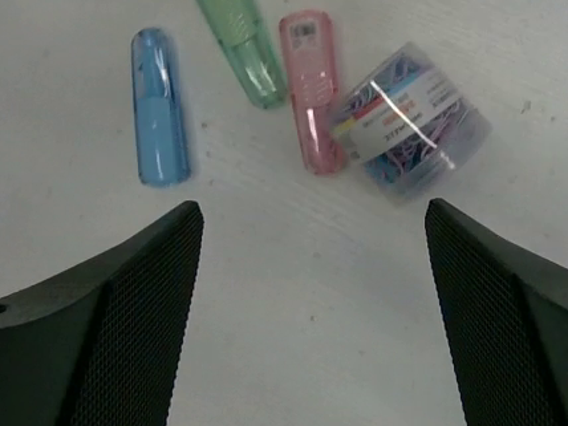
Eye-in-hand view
With respect to the gripper tips, the lateral displacement of the green stick at (236, 28) is 4.1 cm left.
Aligning the TCP with the blue stick at (159, 125) requires a shift to the left.
The remaining forward travel before the fingers are even with the blue stick at (159, 125) is 10.0 cm.
Measured from the fingertips, the pink stick at (313, 90) is 12.3 cm away.
